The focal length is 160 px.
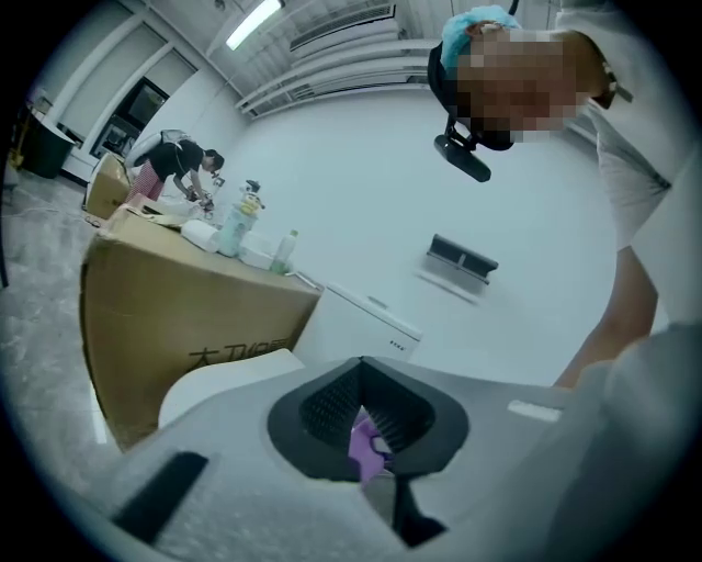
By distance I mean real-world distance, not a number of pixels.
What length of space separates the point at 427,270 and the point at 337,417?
735mm

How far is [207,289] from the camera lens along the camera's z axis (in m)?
0.262

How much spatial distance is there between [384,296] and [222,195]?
245.5cm

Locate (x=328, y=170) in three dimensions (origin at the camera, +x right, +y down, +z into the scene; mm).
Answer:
(-208, -788, 1089)

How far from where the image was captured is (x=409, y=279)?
74.2 centimetres

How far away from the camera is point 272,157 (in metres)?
1.463

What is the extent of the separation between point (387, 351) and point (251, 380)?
0.381m

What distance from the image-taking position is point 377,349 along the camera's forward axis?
47.0 centimetres

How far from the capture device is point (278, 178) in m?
1.300

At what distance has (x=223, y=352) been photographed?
344 mm

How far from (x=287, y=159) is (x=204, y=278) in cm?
161.4

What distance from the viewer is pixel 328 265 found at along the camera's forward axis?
903 mm

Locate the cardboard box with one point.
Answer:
[165, 318]

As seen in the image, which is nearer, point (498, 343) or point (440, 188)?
point (498, 343)

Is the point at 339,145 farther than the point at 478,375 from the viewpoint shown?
Yes

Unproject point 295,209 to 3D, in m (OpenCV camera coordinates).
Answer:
(-0.440, -0.495, 1.105)

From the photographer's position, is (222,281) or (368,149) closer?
(222,281)

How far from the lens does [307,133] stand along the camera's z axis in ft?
4.448
